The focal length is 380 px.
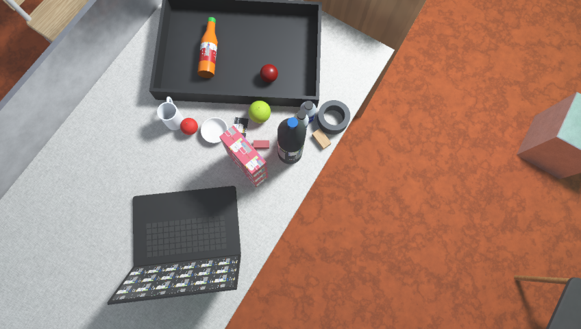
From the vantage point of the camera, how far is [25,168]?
134.2 cm

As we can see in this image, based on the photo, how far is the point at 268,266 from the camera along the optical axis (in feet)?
7.156

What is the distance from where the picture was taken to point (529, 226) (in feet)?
7.464

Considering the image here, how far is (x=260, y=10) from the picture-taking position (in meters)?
1.500

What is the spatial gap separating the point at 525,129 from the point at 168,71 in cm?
218.8

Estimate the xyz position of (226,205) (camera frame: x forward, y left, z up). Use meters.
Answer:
(1.318, 0.220, -0.143)

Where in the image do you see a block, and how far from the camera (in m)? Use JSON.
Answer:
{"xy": [261, 144], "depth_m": 1.369}

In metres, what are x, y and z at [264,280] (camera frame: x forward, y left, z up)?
(2.162, 0.145, -0.655)

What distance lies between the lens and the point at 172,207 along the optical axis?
1.312 m

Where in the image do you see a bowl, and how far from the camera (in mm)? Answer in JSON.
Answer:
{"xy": [213, 129], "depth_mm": 1392}

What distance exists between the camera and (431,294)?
2166 mm

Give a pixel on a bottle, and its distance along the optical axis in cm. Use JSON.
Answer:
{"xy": [208, 51], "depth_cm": 140.5}

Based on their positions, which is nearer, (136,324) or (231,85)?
(136,324)

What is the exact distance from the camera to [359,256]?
2.208 metres

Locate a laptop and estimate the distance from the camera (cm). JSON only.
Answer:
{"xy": [183, 245], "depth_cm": 128.1}

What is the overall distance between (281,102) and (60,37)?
2.402ft

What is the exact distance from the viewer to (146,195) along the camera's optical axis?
1319 millimetres

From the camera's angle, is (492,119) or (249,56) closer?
(249,56)

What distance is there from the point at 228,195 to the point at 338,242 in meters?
1.080

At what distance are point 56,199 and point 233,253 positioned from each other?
25.35 inches

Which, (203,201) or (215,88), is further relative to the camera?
(215,88)
